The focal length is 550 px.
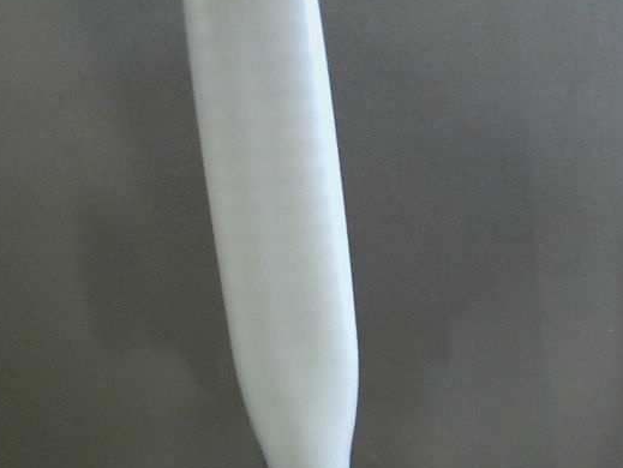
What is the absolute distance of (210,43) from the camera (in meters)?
0.165

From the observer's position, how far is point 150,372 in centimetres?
23.1

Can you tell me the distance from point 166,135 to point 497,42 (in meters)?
0.136

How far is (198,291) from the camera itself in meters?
0.228

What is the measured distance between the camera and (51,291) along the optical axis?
0.748 feet

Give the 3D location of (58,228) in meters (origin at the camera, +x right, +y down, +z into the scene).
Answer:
(-0.101, -0.002, 0.226)

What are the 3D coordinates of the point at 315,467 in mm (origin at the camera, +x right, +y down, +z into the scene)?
(1, 74, 174)

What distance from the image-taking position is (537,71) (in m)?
0.221

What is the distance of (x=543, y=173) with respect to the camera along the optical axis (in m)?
0.224

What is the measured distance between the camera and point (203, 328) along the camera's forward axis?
229 millimetres

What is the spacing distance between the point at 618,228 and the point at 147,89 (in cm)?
19.9

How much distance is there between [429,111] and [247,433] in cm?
15.3

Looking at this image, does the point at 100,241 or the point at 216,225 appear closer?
the point at 216,225

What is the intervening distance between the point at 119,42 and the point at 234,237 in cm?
10.4

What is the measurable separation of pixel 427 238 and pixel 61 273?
149 mm

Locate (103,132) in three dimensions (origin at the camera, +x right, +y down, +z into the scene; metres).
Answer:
(-0.082, -0.040, 0.223)

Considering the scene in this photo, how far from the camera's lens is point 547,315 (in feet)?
0.750

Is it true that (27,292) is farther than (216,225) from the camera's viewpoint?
Yes

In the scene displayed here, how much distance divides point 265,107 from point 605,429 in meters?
0.197

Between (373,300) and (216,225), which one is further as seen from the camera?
(373,300)

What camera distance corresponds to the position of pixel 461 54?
0.221 meters
